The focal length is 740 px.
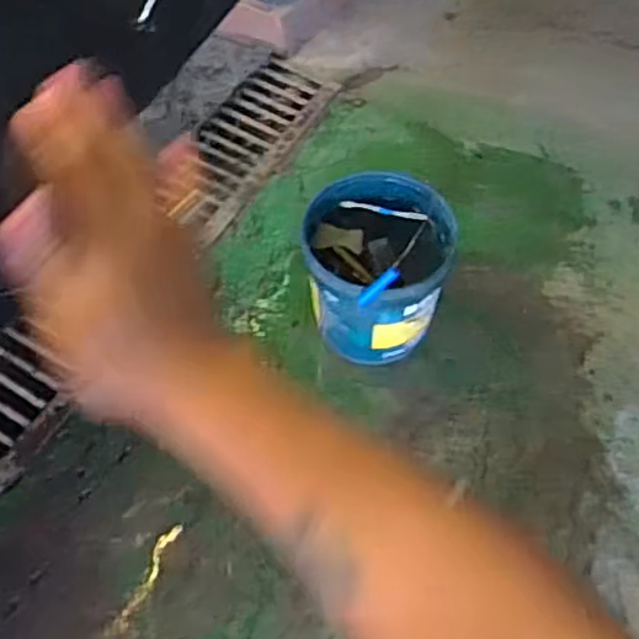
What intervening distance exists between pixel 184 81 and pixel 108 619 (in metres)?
1.407

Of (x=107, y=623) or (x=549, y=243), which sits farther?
(x=549, y=243)

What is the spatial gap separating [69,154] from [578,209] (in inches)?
71.54

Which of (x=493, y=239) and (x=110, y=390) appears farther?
(x=493, y=239)

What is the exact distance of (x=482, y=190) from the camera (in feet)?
6.306

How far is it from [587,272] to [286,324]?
0.762 meters

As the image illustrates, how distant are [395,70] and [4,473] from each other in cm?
168.5

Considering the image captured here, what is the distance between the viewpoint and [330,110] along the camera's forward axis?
7.041 ft

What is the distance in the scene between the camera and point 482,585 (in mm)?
351

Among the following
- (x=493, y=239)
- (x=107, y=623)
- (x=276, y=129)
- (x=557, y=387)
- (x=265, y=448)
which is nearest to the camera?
(x=265, y=448)

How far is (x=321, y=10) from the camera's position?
229.8 centimetres

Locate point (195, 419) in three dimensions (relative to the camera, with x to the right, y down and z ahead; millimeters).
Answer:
(-64, 51, 395)

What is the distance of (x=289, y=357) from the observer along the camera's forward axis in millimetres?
1834

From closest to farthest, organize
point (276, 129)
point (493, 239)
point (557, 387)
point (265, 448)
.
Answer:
point (265, 448)
point (557, 387)
point (493, 239)
point (276, 129)

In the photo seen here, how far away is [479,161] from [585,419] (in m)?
0.744

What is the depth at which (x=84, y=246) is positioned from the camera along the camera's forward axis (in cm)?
37.4

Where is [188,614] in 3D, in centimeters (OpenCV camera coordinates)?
(-23.1, 52.8, 138.9)

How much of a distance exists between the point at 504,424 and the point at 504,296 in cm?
32.0

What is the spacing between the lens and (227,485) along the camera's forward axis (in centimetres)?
39.6

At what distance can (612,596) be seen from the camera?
1427 millimetres

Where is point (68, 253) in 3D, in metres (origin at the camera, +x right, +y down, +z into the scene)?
(-0.124, -0.034, 0.374)

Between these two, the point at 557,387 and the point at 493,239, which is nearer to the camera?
the point at 557,387

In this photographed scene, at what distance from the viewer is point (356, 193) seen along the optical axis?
5.107ft
